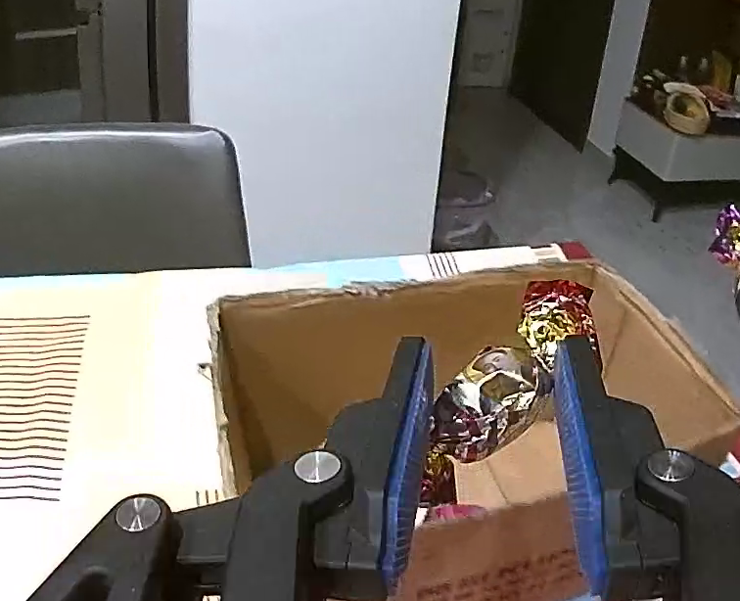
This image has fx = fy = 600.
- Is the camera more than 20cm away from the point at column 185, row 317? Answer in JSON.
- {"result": true}
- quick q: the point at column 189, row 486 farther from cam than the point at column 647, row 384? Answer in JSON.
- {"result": true}
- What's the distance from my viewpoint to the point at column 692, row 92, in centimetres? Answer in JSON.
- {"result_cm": 194.3}
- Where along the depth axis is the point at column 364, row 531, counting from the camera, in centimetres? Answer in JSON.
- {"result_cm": 7.9}
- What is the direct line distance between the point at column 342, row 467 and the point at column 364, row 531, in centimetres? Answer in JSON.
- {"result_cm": 1.1}
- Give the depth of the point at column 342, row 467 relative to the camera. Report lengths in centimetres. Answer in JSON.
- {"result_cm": 8.7}
